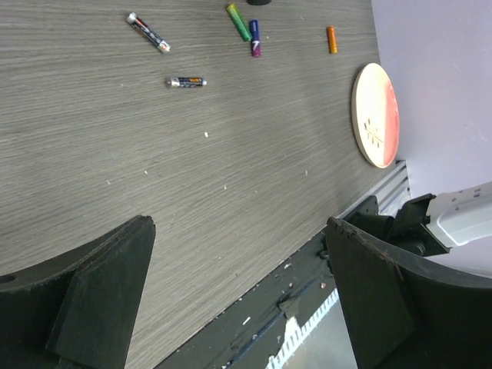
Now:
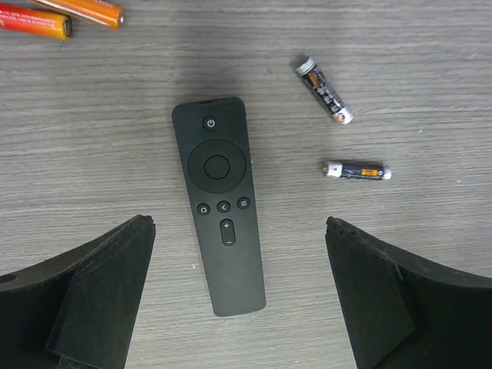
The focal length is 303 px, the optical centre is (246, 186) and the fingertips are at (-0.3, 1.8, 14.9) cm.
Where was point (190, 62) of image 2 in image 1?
[56, 16]
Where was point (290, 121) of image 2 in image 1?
[135, 55]
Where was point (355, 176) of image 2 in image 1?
[187, 83]
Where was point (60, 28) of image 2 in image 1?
out of view
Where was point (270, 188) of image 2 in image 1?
[141, 104]
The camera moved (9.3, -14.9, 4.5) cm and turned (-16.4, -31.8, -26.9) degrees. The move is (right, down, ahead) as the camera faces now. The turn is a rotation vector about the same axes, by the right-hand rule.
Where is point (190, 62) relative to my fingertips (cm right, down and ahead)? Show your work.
Same point in image 1: (56, 16)
Lens distortion: small
With the camera's turn undone = (56, 16) rotated by (16.4, 31.8, 26.9) degrees = (346, -135)
Parallax in y = -135 - 62 = -197 px
Pixels from centre = -135 - 186 = -321 px
Depth = (focal length × move down - pixels from centre × move ahead) / parallax = (303 × (-14.9) - (-321) × 4.5) / (-197) = (-4514.7 - (-1444.5)) / (-197) = -3070.2 / (-197) = 15.6 cm
Right of the camera = (x - centre x) × depth / focal length = (190 - 246) × 15.6 / 303 = -2.9 cm
Down from the camera = (y - centre y) × depth / focal length = (62 - 186) × 15.6 / 303 = -6.4 cm
From the fingertips = (right, down, depth) - fingertips = (-2.9, -6.4, 15.6) - (-0.3, 1.8, 14.9) = (-2.6, -8.2, 0.7) cm
Would the fingertips close on that exact spot? no
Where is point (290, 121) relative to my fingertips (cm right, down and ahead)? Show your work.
Same point in image 1: (135, 55)
Lens distortion: small
With the camera's turn undone = (135, 55) rotated by (16.4, 31.8, 26.9) degrees = (411, -71)
Parallax in y = -71 - 121 = -192 px
Pixels from centre = -71 - 186 = -257 px
Depth = (focal length × move down - pixels from centre × move ahead) / parallax = (303 × (-14.9) - (-257) × 4.5) / (-192) = (-4514.7 - (-1156.5)) / (-192) = -3358.2 / (-192) = 17.5 cm
Right of the camera = (x - centre x) × depth / focal length = (290 - 246) × 17.5 / 303 = 2.5 cm
Down from the camera = (y - centre y) × depth / focal length = (121 - 186) × 17.5 / 303 = -3.8 cm
From the fingertips = (right, down, depth) - fingertips = (2.5, -3.8, 17.5) - (-0.3, 1.8, 14.9) = (2.8, -5.6, 2.6) cm
Would the fingertips close on that exact spot? no
